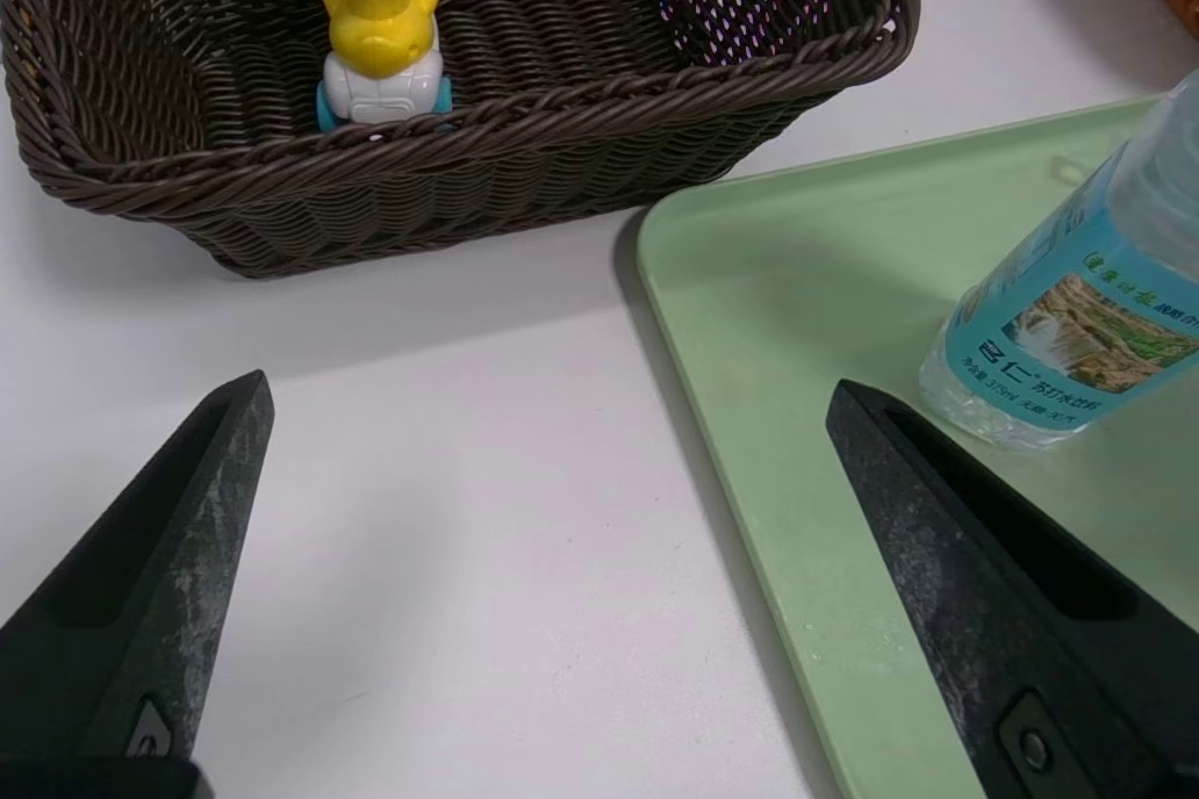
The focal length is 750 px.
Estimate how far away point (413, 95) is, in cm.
30.6
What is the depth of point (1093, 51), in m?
0.38
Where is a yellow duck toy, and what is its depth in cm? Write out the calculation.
Location: (385, 83)
Opposite edges: (324, 65), (442, 65)
Apparent span = 442 - 324 = 118 px
Physical span: about 4.8 cm
Distance = focal length * physical span / apparent span = 750 * 4.8 / 118 = 30.5 cm
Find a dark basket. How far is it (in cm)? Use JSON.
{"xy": [623, 94], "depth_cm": 23.7}
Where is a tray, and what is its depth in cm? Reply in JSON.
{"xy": [813, 263], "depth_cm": 32.2}
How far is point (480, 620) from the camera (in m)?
0.26
